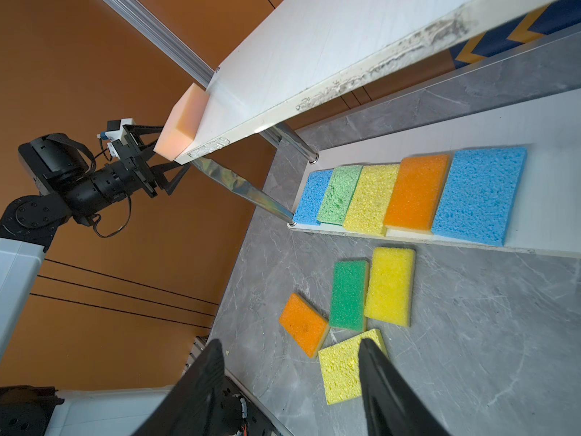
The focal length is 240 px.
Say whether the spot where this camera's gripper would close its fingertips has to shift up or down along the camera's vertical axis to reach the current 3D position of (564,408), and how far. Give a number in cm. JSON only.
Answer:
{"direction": "down", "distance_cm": 13.6}

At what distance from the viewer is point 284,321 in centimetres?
54.0

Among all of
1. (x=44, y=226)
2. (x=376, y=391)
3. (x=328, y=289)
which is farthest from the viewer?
(x=328, y=289)

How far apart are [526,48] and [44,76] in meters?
1.001

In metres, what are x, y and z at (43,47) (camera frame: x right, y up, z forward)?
(-0.571, 0.370, 0.553)

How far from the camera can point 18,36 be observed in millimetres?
527

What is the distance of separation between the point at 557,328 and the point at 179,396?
15.78 inches

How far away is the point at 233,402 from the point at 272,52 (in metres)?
0.604

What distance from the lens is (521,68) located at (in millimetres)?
416

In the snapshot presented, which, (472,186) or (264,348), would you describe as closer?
(472,186)

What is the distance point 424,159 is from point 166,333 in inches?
31.53

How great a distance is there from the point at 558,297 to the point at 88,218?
67.5 centimetres

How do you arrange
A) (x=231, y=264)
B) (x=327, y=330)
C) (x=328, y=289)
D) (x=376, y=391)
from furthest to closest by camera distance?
(x=231, y=264), (x=328, y=289), (x=327, y=330), (x=376, y=391)

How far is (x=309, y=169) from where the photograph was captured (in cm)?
61.7

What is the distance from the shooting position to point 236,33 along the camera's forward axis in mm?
633

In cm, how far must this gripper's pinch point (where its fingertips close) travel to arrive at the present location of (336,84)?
14.7

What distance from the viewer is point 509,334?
0.306 metres

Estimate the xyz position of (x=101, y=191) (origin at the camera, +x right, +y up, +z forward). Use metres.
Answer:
(-0.314, 0.042, 0.406)

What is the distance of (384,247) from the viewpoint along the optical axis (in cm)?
44.7

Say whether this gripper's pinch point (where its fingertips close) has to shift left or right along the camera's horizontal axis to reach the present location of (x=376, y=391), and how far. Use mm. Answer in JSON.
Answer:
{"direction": "right", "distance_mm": 28}

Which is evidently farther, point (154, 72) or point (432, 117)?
point (154, 72)

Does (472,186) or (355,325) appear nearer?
(472,186)

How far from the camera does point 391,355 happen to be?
390 millimetres

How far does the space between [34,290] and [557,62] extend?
108.8cm

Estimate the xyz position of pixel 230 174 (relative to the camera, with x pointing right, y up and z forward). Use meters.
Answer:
(-0.115, 0.078, 0.464)

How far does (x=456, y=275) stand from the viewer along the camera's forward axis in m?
0.368

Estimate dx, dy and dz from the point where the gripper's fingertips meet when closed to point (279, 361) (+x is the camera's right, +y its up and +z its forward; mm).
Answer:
(-22, -239, 436)
